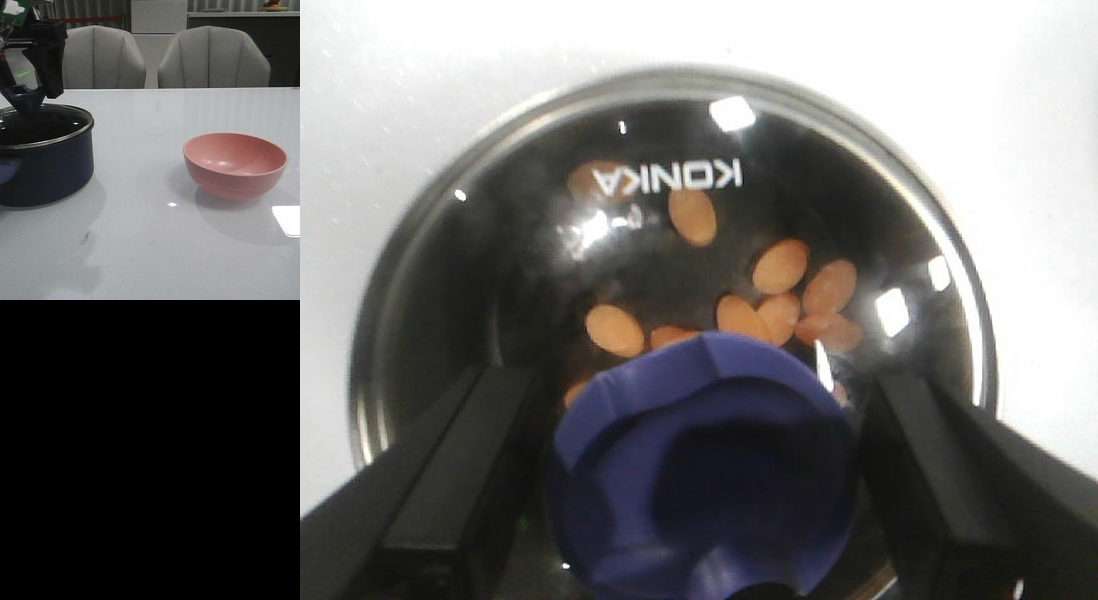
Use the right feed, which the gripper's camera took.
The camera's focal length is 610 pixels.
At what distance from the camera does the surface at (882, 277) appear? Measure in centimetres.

22.5

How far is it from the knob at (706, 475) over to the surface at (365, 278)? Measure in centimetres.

19.9

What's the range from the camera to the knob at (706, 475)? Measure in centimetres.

9.7

